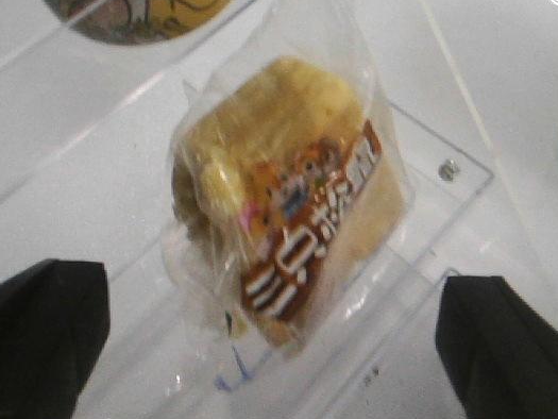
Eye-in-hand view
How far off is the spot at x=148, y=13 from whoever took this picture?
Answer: 14.0 cm
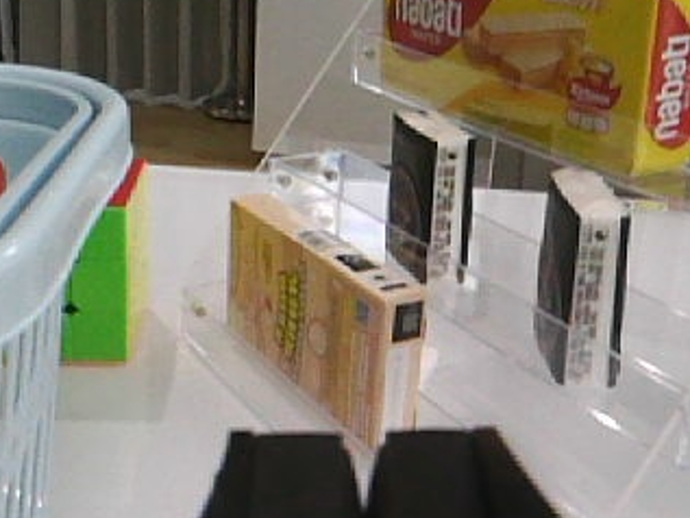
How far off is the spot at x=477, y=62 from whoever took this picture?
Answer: 53.2 cm
